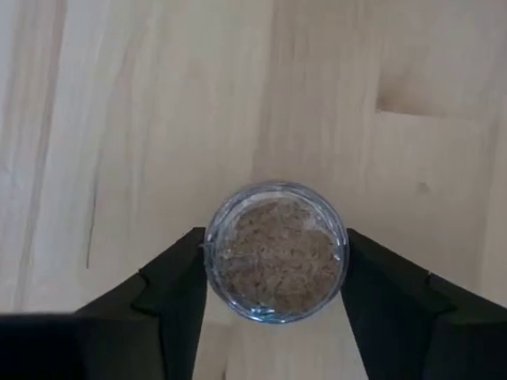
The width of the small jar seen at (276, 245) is 1.4 in.
